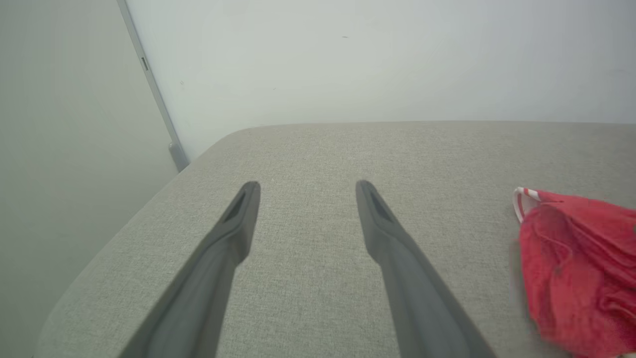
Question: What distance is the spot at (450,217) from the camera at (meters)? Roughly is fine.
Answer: 0.26 m

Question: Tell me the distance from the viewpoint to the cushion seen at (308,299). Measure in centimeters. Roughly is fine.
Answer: 21 cm

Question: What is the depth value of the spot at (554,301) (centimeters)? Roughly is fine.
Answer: 16 cm

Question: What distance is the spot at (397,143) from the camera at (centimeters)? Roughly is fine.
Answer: 41 cm

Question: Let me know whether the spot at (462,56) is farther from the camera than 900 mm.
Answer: no

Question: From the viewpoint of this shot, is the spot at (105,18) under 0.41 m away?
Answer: no

